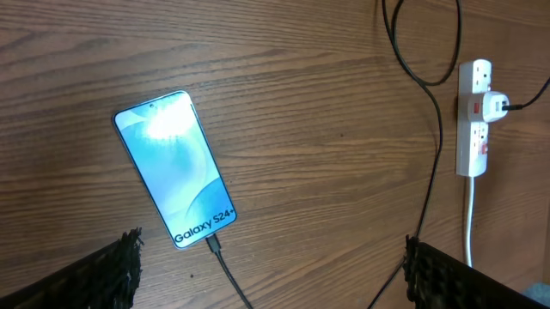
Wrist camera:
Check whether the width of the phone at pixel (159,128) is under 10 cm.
yes

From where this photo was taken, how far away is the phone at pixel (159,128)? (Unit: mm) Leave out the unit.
279

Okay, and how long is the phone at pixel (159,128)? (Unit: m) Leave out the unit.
0.157

